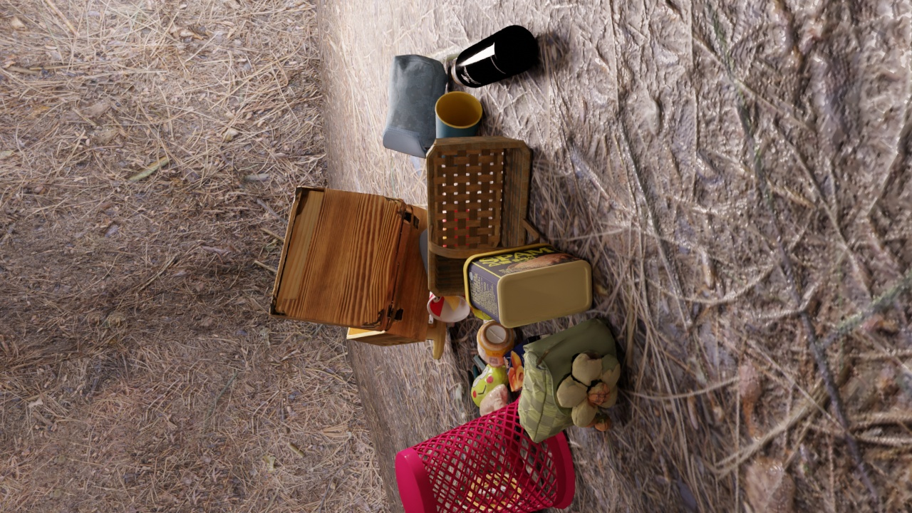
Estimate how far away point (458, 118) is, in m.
1.08
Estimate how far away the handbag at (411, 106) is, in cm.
125.2
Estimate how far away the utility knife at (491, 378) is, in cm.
123.5
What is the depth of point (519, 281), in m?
0.80
